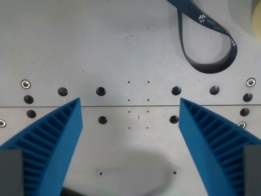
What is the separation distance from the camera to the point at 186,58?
1.419 ft

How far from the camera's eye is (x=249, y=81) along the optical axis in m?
0.455

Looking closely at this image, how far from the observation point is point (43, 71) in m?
0.440

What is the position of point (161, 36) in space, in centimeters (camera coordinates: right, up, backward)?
(5.0, 10.9, -41.7)

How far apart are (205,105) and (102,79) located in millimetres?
202

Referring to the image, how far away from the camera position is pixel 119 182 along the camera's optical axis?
0.552 meters

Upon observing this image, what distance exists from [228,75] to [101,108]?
0.800 ft

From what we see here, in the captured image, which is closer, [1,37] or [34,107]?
[1,37]

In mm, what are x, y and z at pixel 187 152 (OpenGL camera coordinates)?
(117, -109, -518)

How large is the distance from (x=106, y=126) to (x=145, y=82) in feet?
0.397

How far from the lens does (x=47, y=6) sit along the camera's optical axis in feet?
1.296

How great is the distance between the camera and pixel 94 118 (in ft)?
1.580

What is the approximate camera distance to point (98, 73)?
1.456 ft

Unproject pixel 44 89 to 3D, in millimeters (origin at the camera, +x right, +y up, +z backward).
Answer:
(-161, 20, -455)

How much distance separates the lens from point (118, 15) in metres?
0.402

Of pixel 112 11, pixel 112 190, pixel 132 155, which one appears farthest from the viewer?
pixel 112 190

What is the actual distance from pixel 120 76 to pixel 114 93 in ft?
0.116

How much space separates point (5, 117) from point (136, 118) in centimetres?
25.0

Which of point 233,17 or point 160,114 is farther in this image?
point 160,114

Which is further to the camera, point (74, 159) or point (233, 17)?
point (74, 159)

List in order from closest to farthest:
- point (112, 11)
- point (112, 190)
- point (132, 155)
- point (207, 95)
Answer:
point (112, 11), point (207, 95), point (132, 155), point (112, 190)

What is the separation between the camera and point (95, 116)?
480mm

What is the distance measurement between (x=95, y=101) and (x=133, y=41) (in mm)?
134
